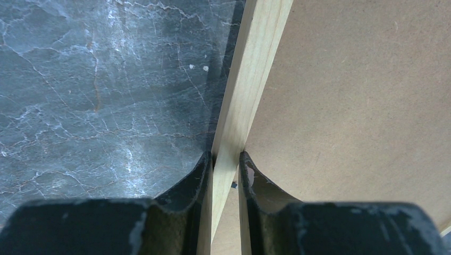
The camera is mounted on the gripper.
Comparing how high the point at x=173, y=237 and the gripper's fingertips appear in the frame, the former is lower.
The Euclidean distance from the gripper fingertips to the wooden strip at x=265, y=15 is 87 millimetres.
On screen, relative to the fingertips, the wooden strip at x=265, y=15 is higher.
